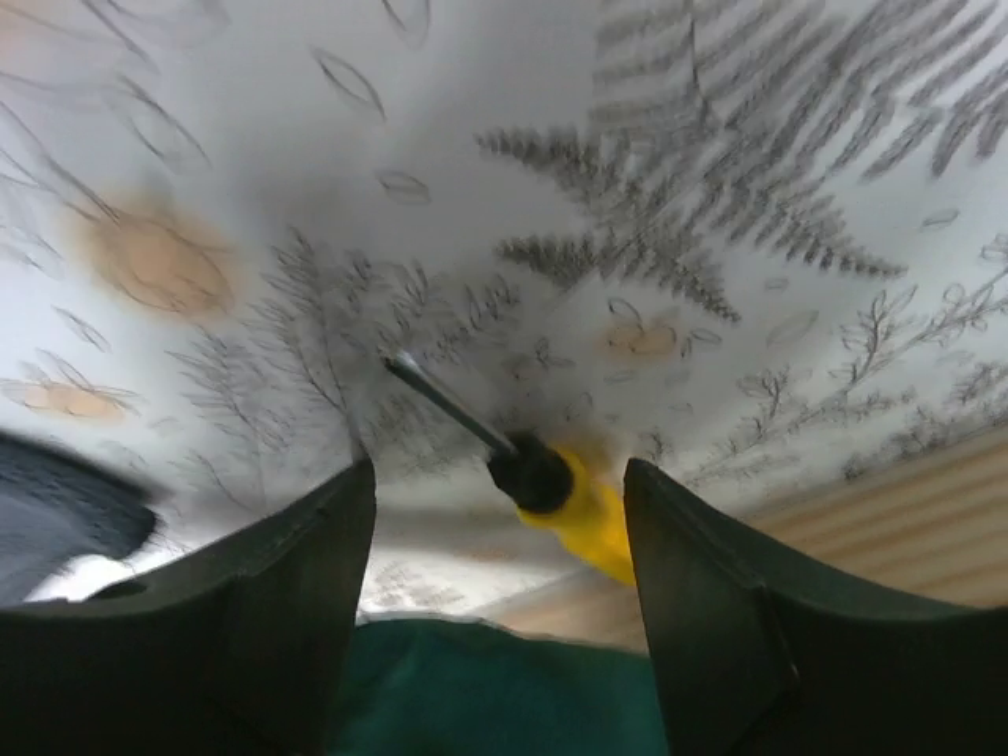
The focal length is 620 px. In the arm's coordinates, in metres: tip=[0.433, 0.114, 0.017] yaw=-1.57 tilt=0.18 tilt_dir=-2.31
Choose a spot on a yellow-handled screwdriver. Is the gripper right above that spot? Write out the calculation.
Yellow-handled screwdriver: pixel (558, 496)
Going straight down, the gripper lands at: (498, 464)
Error right in the image ≈ 0.012 m
Error up in the image ≈ 0.009 m, after correcting for the viewing angle (in raw pixels, the point is below the landing spot)
Image right, in the arm's axes = (cos(yaw), sin(yaw)) = (cos(-1.57), sin(-1.57)) = (0.001, -1.000)
Image up, in the arm's axes = (-sin(yaw), cos(yaw)) = (1.000, 0.001)
Move = error right × image right + error up × image up = 0.012 × (0.001, -1.000) + 0.009 × (1.000, 0.001) = (0.009, -0.012) m
Goal = tip + move = (0.433, 0.114) + (0.009, -0.012) = (0.442, 0.102) m
Length of the move = √(0.009² + (-0.012)²) = 0.015 m
Lined up (within 0.02 m)? 0.015 < 0.02, so yes
